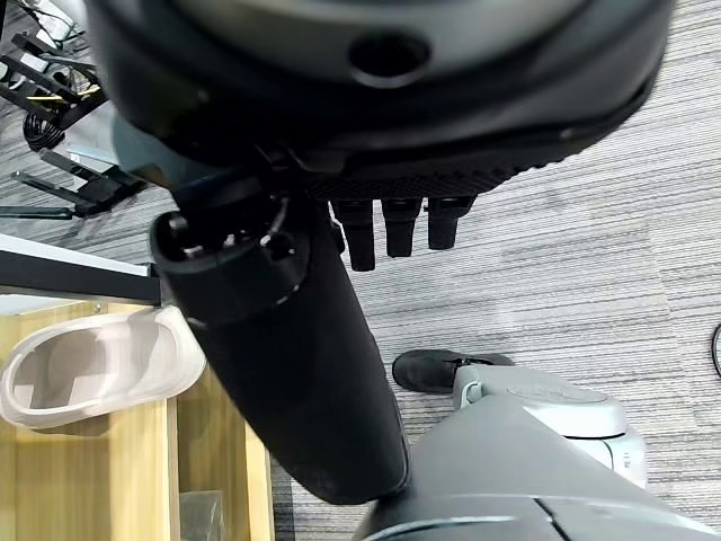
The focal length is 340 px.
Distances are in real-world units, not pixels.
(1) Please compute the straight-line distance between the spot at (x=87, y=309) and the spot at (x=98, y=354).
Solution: 3.5 in
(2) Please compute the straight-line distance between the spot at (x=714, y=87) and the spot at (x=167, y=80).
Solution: 32.3 in
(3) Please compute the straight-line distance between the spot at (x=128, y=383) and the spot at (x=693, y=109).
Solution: 34.1 in
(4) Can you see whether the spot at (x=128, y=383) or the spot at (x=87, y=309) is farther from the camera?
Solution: The spot at (x=87, y=309)
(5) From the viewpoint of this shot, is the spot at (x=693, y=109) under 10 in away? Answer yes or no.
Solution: No
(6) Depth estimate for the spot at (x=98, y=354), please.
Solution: 13.2 in
